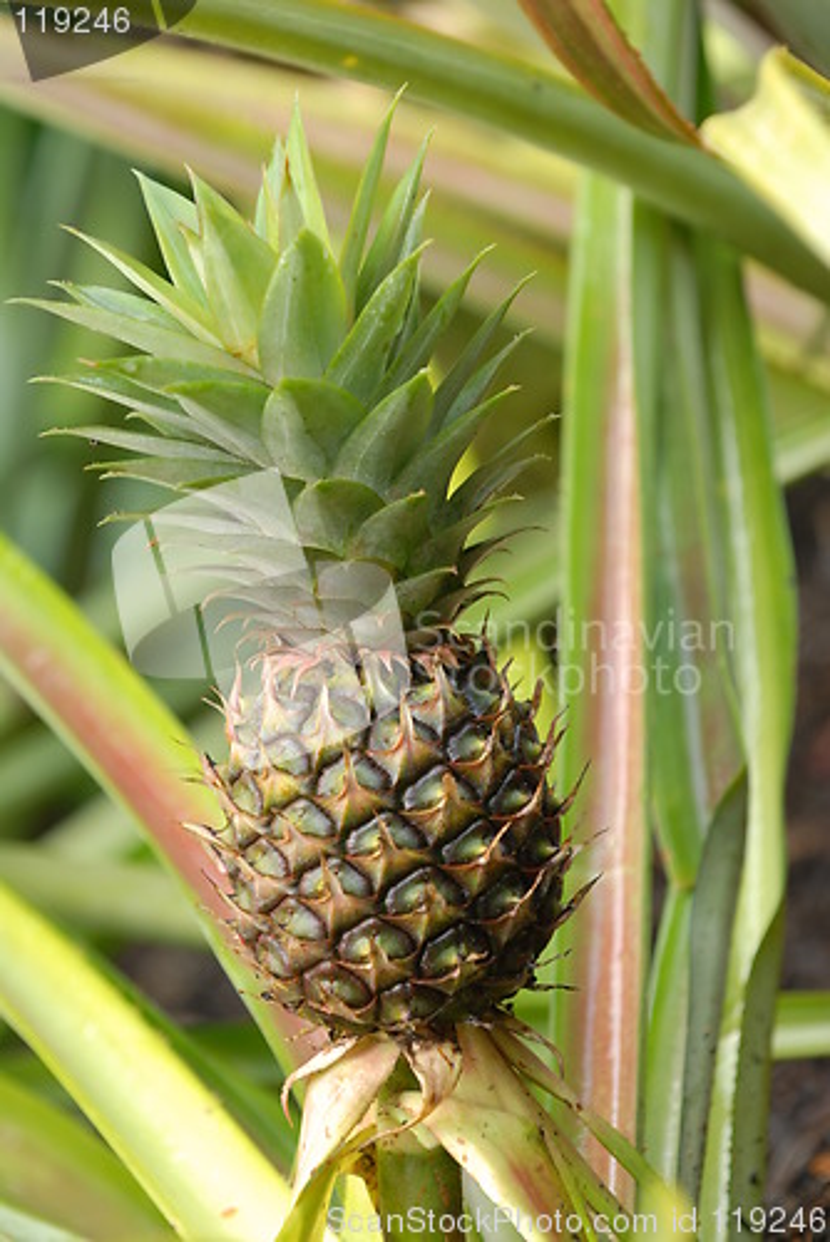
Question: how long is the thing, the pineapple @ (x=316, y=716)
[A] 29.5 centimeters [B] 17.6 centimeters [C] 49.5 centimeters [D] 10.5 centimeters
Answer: [A] 29.5 centimeters

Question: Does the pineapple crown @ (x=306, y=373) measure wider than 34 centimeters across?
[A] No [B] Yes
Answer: [A] No

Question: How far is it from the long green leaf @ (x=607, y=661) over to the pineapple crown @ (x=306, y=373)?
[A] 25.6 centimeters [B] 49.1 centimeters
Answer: [A] 25.6 centimeters

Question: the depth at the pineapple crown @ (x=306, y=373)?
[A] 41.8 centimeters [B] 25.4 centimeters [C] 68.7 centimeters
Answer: [C] 68.7 centimeters

